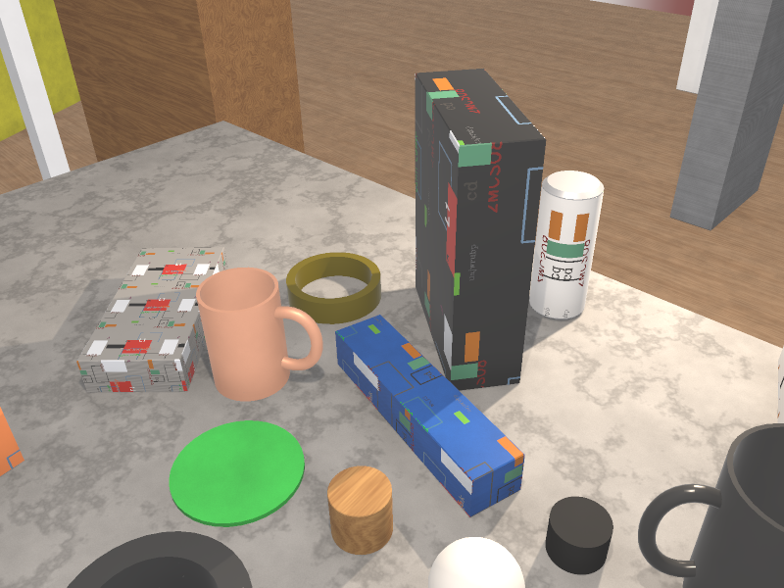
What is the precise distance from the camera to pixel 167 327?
0.620 meters

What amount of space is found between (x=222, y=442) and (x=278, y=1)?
1665 mm

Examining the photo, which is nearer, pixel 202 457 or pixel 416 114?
pixel 202 457

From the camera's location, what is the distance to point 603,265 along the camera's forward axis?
6.907 feet

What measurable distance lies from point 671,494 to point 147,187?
76.5cm

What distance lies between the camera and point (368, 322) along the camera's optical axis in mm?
616

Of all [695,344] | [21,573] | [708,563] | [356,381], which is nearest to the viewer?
[708,563]

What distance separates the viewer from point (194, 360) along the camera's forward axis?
2.048 ft

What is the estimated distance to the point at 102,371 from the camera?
0.592m

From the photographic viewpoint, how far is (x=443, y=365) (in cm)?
61.5

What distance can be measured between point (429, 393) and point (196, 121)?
5.498 ft

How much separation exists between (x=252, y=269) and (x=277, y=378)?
3.68 inches

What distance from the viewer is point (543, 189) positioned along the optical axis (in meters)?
0.620

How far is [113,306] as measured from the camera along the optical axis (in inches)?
25.56

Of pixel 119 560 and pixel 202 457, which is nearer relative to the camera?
pixel 119 560

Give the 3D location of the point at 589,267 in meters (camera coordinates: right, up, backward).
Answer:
(0.181, 0.025, -0.651)

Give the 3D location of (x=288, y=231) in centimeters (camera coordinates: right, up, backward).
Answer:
(-12.1, 7.3, -83.0)
